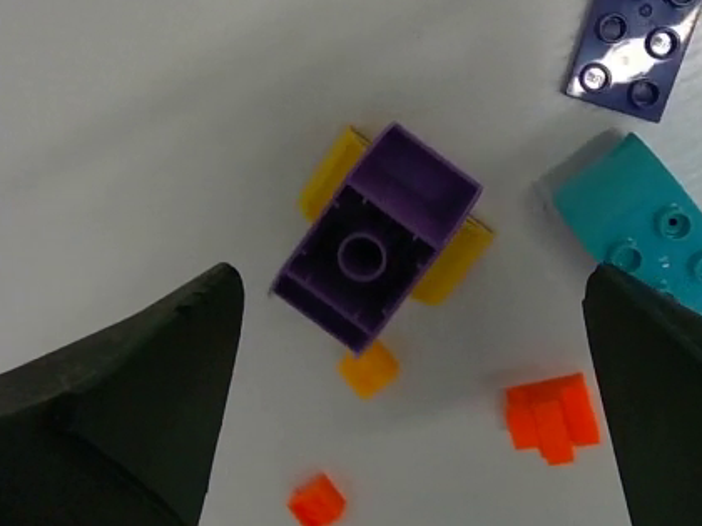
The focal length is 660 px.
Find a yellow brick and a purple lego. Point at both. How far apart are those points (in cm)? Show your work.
Yellow brick: pixel (370, 371), depth ≈ 23.4 cm
Purple lego: pixel (403, 201), depth ≈ 17.6 cm
Offset in the image plane ≈ 6.4 cm
Depth offset = 23.4 - 17.6 = 5.8 cm
Distance = √(offset in the image plane² + depth offset²) = √(6.4² + 5.8²) = 8.6 cm
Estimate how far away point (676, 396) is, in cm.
9.5
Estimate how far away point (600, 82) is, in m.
0.207
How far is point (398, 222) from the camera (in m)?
0.172
